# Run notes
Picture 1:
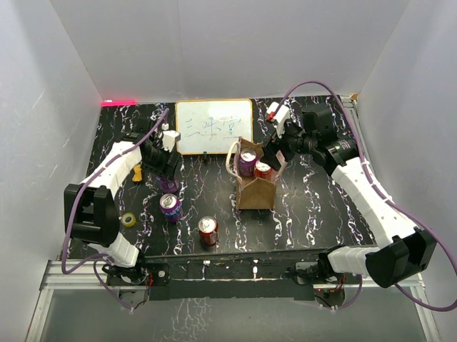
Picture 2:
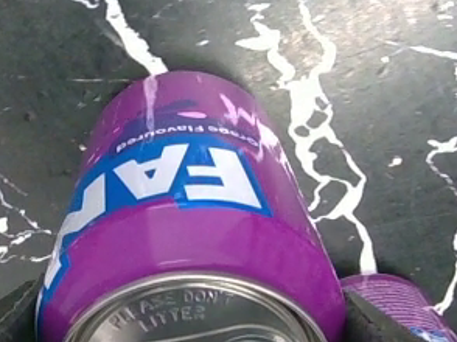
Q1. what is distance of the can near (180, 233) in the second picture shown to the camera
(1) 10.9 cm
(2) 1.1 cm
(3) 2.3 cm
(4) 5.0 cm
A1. 1

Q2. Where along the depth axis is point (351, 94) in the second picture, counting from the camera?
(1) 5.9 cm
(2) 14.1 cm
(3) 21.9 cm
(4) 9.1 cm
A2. 3

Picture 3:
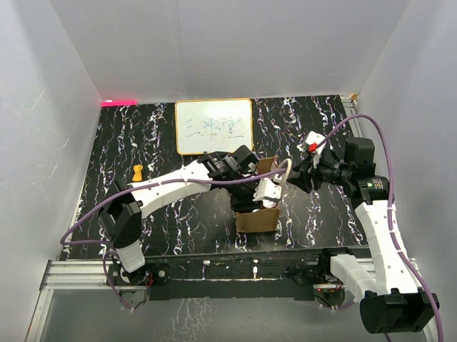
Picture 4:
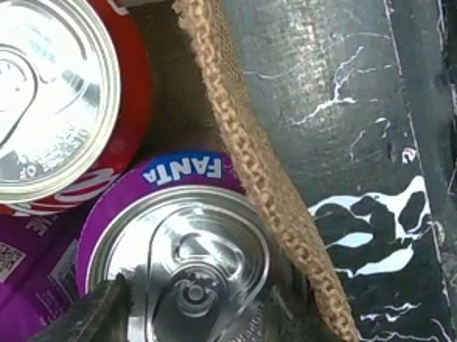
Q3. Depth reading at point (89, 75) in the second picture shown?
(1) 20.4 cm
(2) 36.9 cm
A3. 1

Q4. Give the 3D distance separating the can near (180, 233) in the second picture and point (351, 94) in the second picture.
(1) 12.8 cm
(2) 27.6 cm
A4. 1

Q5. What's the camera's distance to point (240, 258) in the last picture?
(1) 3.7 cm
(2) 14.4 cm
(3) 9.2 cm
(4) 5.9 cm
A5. 2

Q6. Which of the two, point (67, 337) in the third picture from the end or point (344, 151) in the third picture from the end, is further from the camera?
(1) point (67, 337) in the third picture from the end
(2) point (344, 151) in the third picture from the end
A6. 2

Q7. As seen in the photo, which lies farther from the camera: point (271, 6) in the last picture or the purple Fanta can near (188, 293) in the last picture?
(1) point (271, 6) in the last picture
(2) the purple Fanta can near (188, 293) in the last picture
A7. 1

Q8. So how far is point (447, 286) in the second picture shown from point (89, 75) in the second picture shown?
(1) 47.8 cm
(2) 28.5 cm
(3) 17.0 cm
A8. 3

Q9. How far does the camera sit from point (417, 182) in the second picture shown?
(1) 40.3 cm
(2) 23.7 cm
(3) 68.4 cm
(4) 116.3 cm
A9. 2

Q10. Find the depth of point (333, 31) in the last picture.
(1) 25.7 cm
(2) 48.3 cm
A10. 1

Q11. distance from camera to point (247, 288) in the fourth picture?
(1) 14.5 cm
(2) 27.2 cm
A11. 1

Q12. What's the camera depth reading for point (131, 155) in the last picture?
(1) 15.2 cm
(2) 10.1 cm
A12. 1

